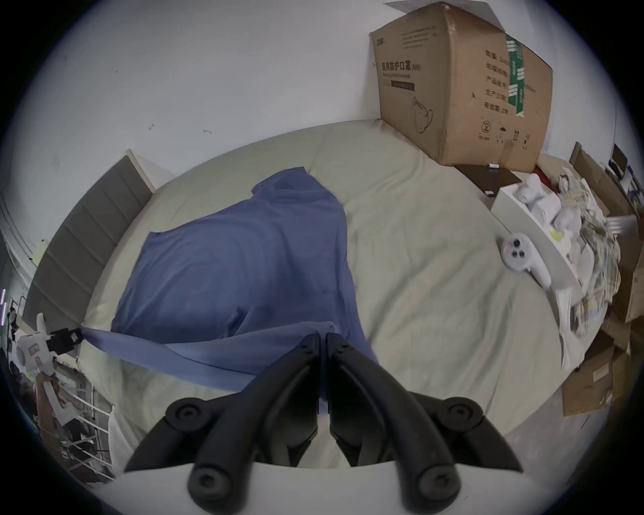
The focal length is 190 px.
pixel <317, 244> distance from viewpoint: 324 millimetres
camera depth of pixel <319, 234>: 337 millimetres
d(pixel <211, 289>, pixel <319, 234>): 222 millimetres
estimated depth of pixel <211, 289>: 307 millimetres
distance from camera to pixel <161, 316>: 288 millimetres
